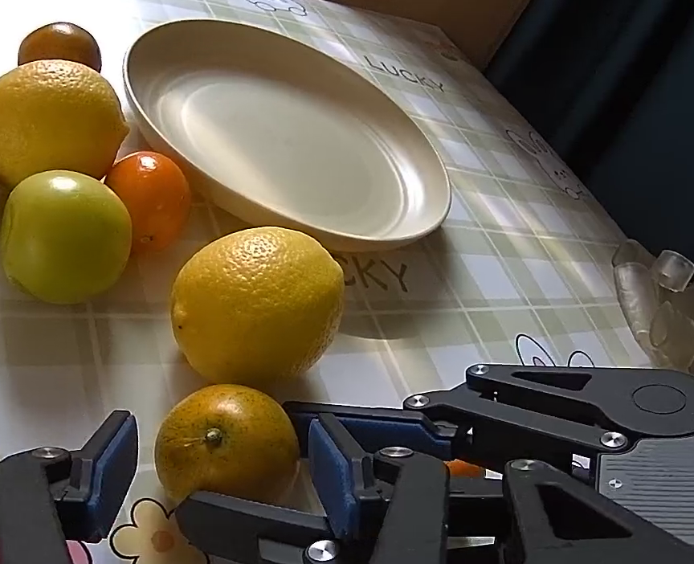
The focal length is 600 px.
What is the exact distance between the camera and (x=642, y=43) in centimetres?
59.0

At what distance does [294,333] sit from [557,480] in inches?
4.34

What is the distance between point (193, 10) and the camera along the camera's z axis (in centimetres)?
41.5

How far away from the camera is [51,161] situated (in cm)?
19.5

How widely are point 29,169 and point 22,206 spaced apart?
0.034 m

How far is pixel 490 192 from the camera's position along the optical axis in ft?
1.434

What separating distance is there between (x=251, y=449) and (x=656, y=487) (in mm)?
108

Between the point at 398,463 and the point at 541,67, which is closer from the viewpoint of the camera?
the point at 398,463

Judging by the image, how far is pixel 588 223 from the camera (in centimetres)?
50.9

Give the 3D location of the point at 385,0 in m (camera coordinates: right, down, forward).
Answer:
(0.062, -0.351, 0.701)

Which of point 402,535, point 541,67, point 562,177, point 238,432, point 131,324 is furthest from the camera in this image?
point 541,67

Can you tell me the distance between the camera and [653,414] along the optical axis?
0.510 feet

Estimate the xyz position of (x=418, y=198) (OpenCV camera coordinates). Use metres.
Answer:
(0.042, -0.047, 0.344)

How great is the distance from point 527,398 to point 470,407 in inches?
0.84

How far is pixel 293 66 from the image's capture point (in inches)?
15.06

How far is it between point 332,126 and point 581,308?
20.8cm

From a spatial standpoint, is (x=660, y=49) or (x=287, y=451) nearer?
(x=287, y=451)

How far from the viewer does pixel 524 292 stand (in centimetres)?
36.7

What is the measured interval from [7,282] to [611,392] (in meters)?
0.205

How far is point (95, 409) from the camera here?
179mm

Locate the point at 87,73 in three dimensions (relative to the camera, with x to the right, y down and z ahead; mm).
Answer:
(-96, -81, 204)

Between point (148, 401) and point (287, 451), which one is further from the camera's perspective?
point (148, 401)

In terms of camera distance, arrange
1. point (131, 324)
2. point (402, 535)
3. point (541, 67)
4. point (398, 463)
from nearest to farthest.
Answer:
point (402, 535), point (398, 463), point (131, 324), point (541, 67)
